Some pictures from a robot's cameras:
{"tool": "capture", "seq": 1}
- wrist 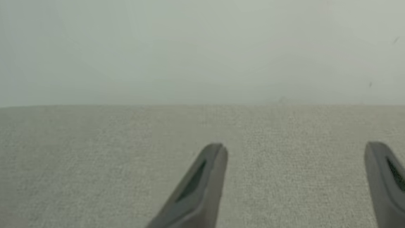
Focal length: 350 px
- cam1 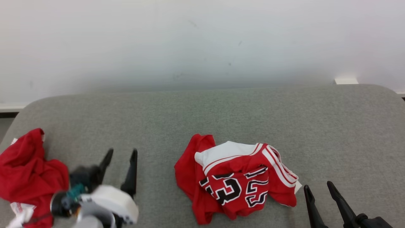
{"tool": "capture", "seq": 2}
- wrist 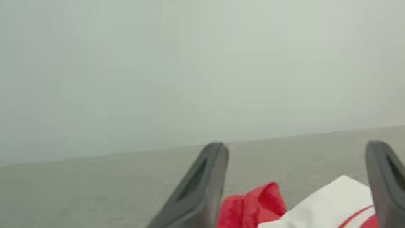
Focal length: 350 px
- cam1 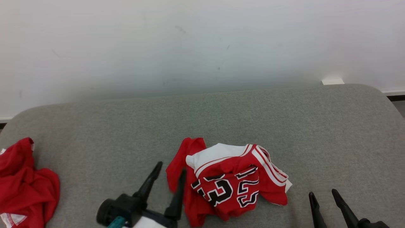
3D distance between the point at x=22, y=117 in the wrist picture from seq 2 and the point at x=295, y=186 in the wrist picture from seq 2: 46.6 centimetres
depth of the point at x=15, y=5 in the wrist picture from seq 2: 55.1 centimetres
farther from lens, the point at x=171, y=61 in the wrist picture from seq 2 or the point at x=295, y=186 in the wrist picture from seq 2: The point at x=171, y=61 in the wrist picture from seq 2
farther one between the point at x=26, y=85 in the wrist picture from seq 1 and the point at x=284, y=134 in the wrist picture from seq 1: The point at x=26, y=85 in the wrist picture from seq 1
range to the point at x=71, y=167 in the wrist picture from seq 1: 32.2 centimetres
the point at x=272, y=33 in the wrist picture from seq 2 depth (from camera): 57.7 centimetres
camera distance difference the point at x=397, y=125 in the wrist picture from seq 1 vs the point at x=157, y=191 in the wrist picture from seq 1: 5.9 centimetres
